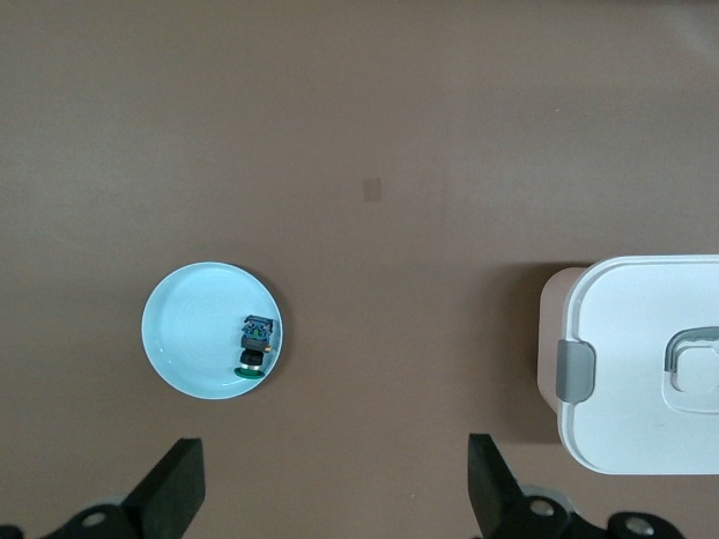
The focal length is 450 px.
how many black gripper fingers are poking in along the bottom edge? Two
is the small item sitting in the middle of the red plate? The plate is light blue, not red, and the item is near its right side
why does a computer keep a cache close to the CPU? It holds frequently used data so the CPU doesn't have to wait on slower main memory.
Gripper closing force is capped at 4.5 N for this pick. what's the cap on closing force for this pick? 4.5 N
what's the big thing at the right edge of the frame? A container with a white lid
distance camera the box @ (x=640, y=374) 45.4 centimetres
